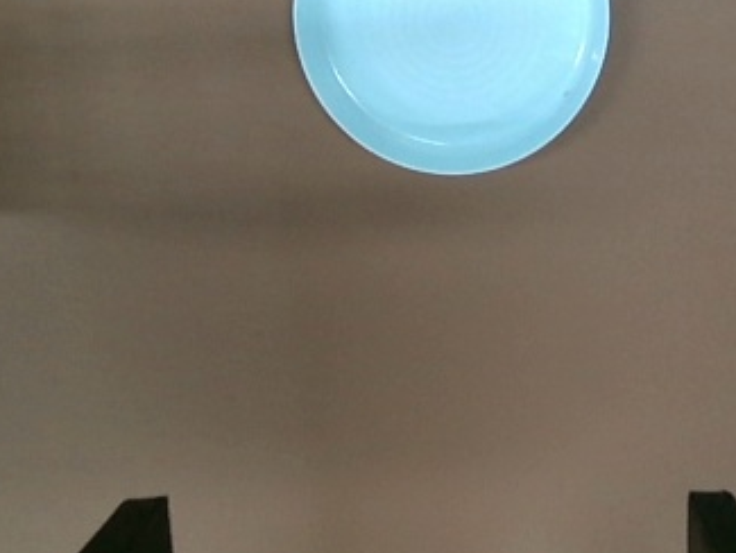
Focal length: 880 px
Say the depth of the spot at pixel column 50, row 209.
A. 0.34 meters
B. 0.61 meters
B
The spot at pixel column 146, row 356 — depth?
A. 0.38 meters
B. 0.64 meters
B
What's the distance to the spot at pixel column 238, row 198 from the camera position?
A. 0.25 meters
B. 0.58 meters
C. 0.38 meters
B
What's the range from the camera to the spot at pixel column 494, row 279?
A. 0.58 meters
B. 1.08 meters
A
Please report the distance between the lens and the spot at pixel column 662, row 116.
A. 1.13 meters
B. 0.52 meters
B
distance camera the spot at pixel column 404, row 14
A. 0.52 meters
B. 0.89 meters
A
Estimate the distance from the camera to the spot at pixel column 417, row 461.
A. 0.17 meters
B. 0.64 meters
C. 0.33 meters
B
